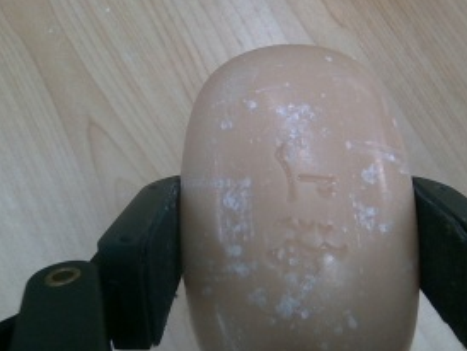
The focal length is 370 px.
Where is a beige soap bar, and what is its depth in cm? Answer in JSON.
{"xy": [299, 225], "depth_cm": 6.8}
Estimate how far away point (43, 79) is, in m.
0.178
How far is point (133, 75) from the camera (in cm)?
17.7
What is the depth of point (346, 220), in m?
0.069
